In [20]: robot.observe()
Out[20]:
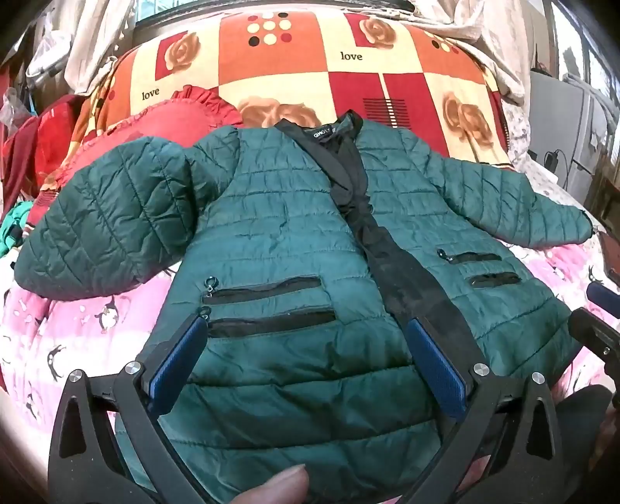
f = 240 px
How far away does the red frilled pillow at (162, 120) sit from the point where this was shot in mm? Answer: 368 mm.
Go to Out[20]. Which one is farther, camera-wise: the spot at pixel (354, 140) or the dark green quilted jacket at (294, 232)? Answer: The spot at pixel (354, 140).
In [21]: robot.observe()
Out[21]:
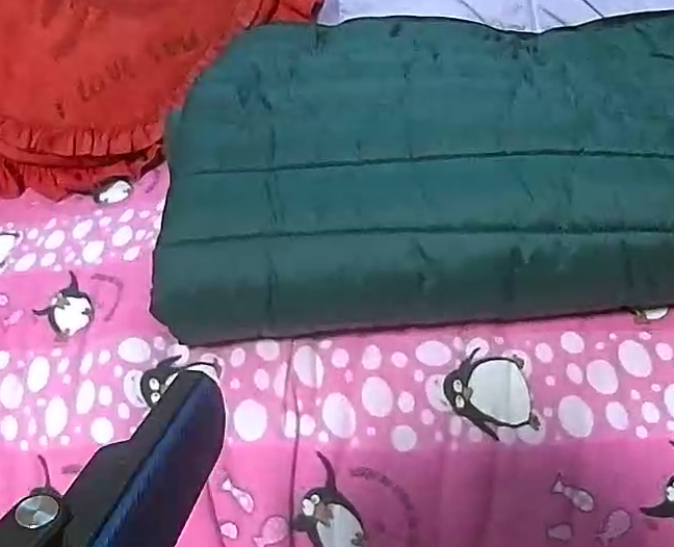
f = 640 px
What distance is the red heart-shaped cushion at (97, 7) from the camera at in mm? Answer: 507 mm.
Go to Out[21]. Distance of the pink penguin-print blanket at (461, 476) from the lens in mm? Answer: 303 mm.
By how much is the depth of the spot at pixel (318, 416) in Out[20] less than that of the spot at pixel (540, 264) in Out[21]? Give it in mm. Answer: 200 mm.
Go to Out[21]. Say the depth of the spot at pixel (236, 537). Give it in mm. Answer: 295 mm.
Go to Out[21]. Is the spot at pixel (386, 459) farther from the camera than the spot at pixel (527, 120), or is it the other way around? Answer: The spot at pixel (527, 120).
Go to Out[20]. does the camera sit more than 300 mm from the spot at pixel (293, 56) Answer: Yes.
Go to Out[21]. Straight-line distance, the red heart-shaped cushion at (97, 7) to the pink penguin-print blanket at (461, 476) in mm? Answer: 478 mm.
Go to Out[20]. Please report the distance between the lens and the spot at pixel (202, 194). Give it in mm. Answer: 317 mm.
